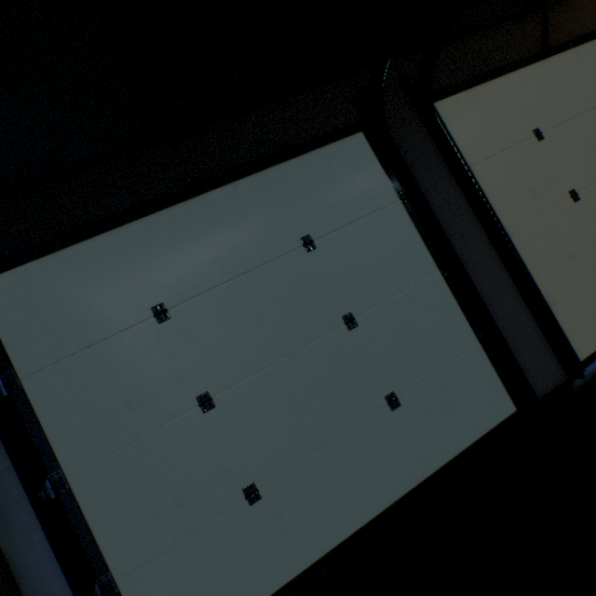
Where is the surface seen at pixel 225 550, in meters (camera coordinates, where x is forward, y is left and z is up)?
(1.46, 0.35, -1.24)

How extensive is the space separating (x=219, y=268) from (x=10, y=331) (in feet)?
3.35

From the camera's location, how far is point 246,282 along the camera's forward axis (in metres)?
1.67

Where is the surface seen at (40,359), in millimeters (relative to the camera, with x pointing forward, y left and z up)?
(1438, 1242, -299)

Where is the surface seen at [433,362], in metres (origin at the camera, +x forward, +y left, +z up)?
(1.79, -0.82, -0.39)

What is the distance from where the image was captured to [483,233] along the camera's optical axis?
2.02 meters

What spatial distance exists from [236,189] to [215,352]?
3.07 feet

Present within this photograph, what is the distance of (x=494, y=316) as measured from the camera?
1943 millimetres

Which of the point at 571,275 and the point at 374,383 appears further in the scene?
the point at 571,275

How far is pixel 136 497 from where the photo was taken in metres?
1.42

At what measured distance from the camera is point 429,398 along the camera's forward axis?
1.76 meters

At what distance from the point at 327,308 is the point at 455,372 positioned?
0.88 meters

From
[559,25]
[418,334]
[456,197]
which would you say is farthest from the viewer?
[559,25]

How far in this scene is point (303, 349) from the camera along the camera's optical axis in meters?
1.67

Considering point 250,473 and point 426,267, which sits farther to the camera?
point 426,267

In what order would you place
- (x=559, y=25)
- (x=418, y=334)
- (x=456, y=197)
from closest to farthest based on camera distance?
(x=418, y=334) < (x=456, y=197) < (x=559, y=25)

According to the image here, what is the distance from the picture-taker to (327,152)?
1873 mm

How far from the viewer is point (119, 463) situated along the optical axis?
1433 millimetres

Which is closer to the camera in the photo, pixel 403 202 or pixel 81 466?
pixel 81 466

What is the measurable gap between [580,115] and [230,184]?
2750 mm

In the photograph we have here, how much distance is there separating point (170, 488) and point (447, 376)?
5.33ft

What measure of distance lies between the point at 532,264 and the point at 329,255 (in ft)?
4.69

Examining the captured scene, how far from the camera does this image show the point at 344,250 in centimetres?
180
